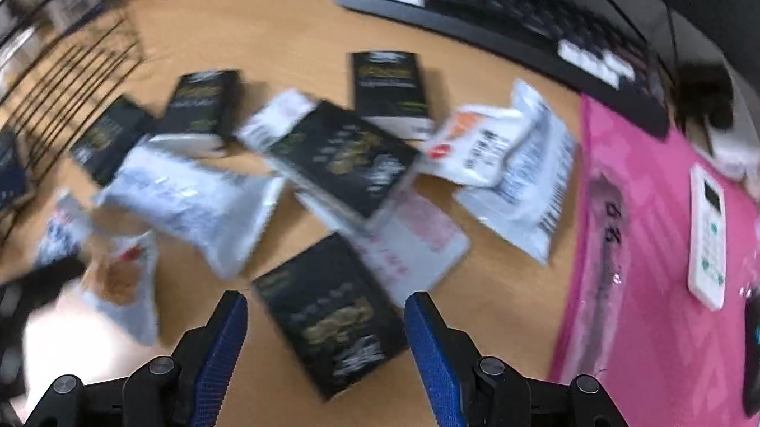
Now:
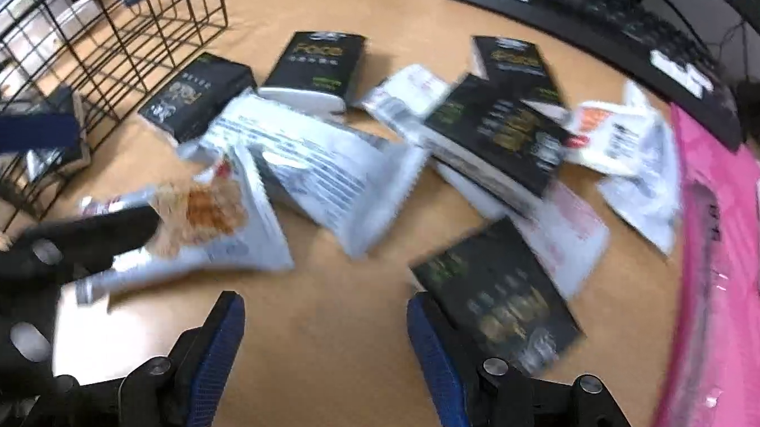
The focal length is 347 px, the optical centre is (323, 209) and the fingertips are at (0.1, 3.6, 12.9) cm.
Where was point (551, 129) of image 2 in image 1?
[394, 148]
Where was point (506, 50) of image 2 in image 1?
[378, 64]
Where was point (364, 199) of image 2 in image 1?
[229, 230]
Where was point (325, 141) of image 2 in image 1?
[194, 185]
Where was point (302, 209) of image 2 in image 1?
[183, 243]
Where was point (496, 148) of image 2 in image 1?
[328, 175]
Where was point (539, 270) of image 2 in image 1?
[366, 280]
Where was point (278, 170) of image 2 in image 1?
[160, 215]
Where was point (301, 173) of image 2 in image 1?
[176, 216]
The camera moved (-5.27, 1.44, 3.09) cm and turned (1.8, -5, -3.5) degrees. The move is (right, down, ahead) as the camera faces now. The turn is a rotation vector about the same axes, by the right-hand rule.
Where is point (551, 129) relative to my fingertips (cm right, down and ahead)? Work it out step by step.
Same point in image 1: (394, 148)
Lens distortion: too large to triangulate
Depth ≈ 12.7 cm
Right of the camera ≈ 10.2 cm
Down from the camera ≈ -3.6 cm
Offset = (right, down, depth) - fingertips = (10.2, -3.6, 12.7) - (0.1, 3.6, 12.9) = (10.1, -7.2, -0.2) cm
Would the fingertips close on that exact spot? no
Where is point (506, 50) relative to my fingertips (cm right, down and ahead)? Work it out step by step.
Same point in image 1: (378, 64)
Lens distortion: too large to triangulate
Depth ≈ 17.1 cm
Right of the camera ≈ 11.0 cm
Down from the camera ≈ -9.6 cm
Offset = (right, down, depth) - fingertips = (11.0, -9.6, 17.1) - (0.1, 3.6, 12.9) = (10.9, -13.2, 4.2) cm
Would the fingertips close on that exact spot? no
